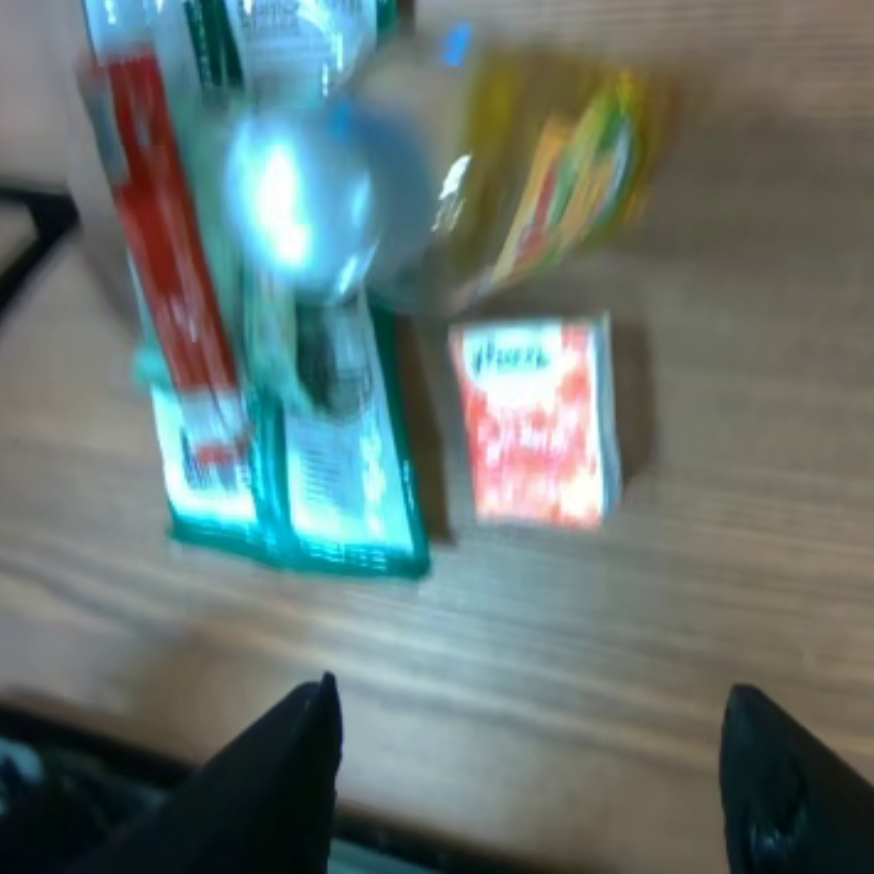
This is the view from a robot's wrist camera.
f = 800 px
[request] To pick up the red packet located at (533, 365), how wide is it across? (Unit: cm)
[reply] 5.3 cm
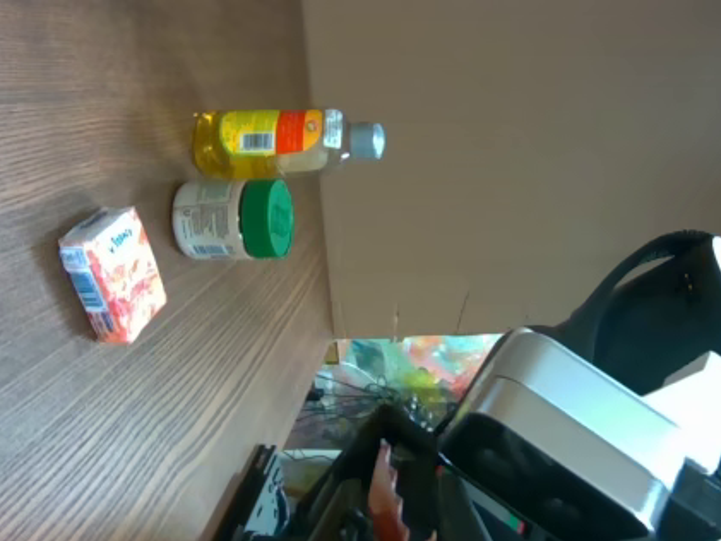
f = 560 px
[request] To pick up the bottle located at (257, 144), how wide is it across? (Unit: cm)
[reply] 5.3 cm
